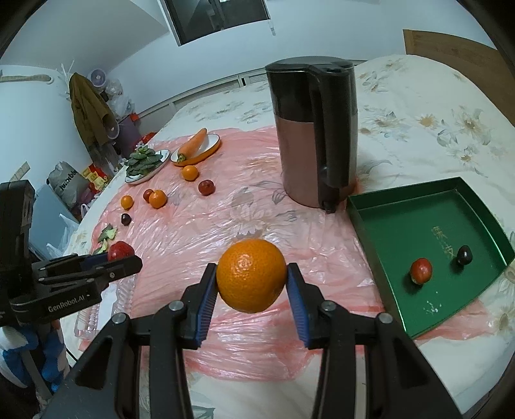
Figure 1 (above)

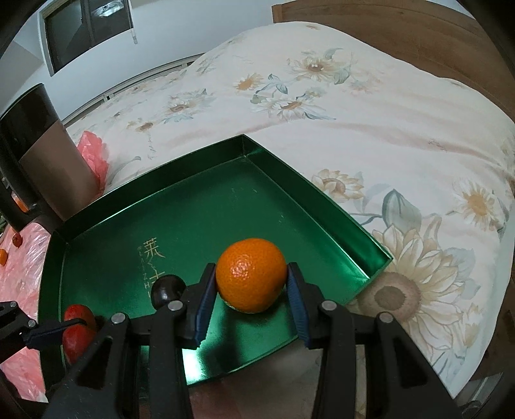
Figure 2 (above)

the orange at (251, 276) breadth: 3.9 cm.
